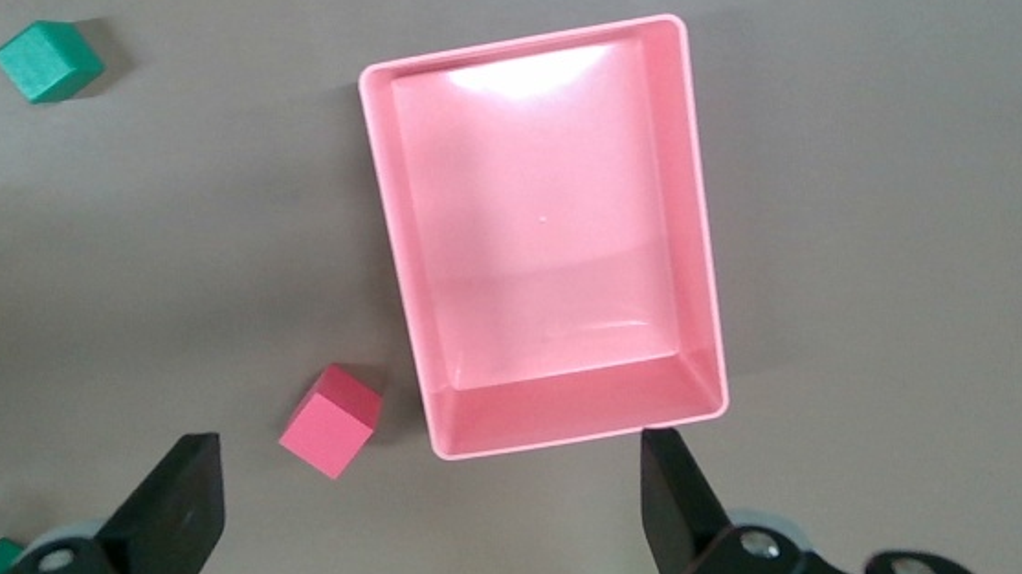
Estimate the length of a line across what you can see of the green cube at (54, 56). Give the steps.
True size ≈ 6.3 cm
Edge pixels: (17, 85), (82, 37)
Apparent size = √((82 - 17)² + (85 - 37)²) = 81 px
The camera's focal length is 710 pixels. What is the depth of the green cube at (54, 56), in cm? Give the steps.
Depth = focal length × true size / apparent size = 710 × 6.3 / 81 = 55.2 cm
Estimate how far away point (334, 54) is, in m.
0.610
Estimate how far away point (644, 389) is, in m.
0.612
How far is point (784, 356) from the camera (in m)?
0.658
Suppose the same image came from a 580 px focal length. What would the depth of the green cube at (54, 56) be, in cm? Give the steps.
Depth = focal length × true size / apparent size = 580 × 6.3 / 81 = 45.1 cm
